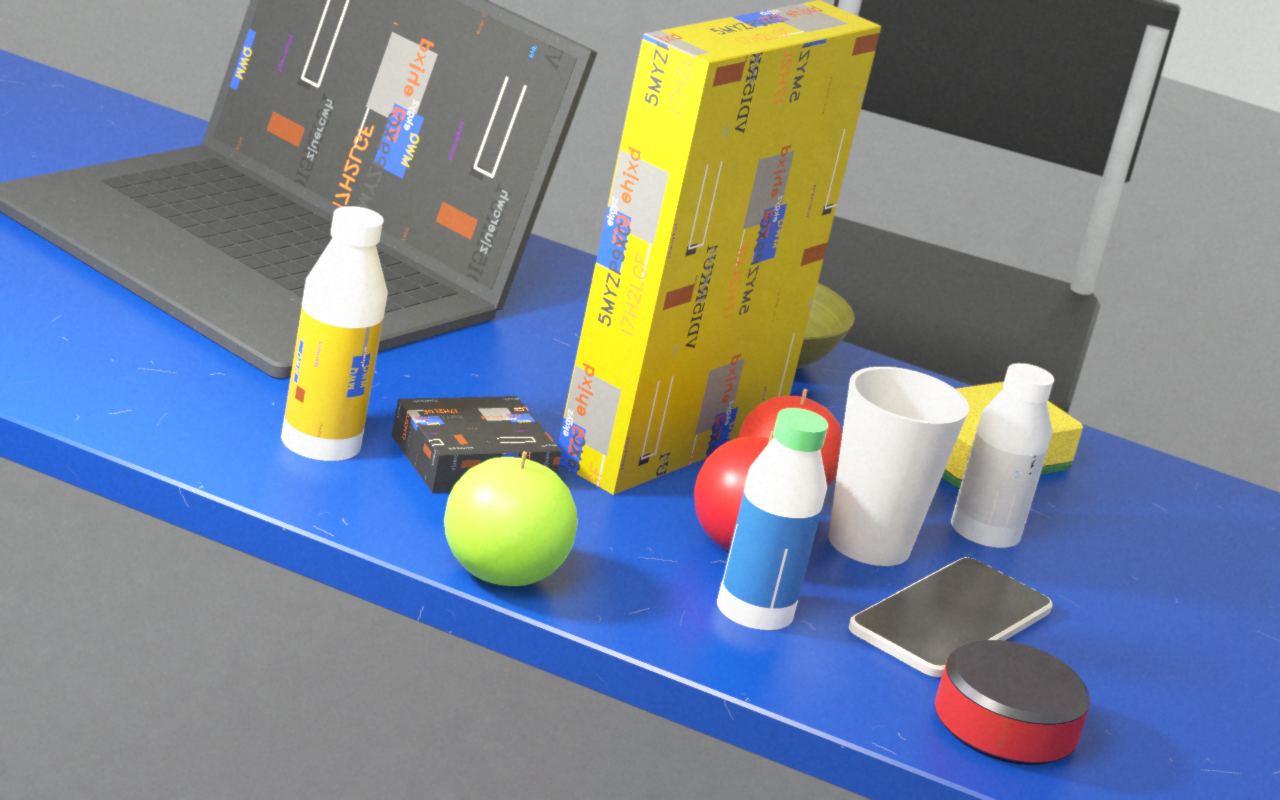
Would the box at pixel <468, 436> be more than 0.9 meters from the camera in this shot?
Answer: yes
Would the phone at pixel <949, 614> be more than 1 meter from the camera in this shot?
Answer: yes
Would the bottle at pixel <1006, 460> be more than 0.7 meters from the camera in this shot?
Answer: yes
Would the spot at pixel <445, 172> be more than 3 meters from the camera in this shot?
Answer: no
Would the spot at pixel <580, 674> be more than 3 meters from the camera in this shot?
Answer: no
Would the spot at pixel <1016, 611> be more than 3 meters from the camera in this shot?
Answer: no
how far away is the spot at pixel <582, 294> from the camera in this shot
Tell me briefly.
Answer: From the lens, the spot at pixel <582, 294> is about 1.99 meters away.
